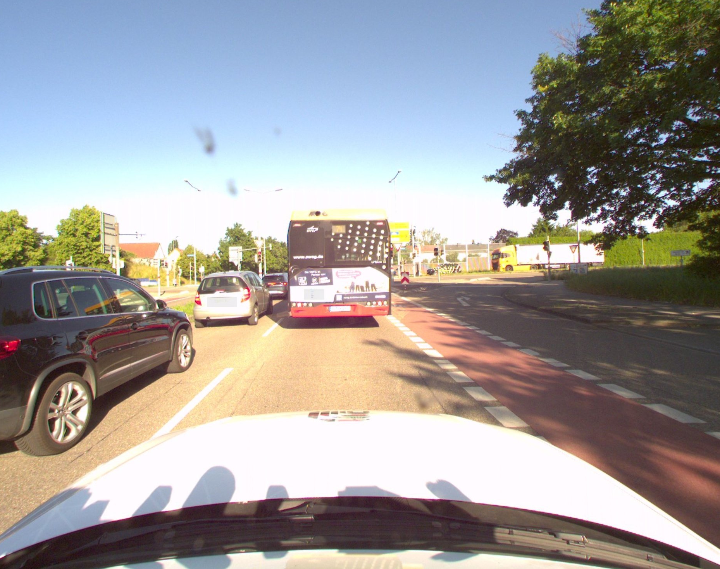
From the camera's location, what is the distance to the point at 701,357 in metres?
6.69

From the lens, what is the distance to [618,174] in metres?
12.0

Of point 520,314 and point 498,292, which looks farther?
point 498,292

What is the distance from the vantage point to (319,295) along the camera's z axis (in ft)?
30.0

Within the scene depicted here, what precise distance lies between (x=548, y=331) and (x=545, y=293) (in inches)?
389

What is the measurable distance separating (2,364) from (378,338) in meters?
6.49

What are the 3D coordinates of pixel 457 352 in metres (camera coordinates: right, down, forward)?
(1.70, 1.18, 6.90)

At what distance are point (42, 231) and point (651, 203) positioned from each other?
3311 inches

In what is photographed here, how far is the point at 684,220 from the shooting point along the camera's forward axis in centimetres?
1672

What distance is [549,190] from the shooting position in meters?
14.6

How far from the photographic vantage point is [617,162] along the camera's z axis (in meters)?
12.4

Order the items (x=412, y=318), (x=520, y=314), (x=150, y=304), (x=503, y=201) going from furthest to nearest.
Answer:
(x=503, y=201) > (x=520, y=314) > (x=412, y=318) > (x=150, y=304)

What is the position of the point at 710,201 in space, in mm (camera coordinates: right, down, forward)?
(14731, -3479, 16872)

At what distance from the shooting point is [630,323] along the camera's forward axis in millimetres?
9935

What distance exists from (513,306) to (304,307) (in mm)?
9165

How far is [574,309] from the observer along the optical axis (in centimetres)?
1214

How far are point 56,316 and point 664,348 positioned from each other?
31.2 feet

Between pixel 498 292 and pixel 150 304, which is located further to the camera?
pixel 498 292

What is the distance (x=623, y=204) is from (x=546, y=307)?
6.30 metres

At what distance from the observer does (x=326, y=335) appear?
8.60m

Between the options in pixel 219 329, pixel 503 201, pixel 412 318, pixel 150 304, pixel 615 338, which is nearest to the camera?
pixel 150 304

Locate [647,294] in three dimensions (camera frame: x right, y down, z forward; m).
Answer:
(10.07, 0.33, 14.07)

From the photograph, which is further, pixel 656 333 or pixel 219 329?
pixel 219 329
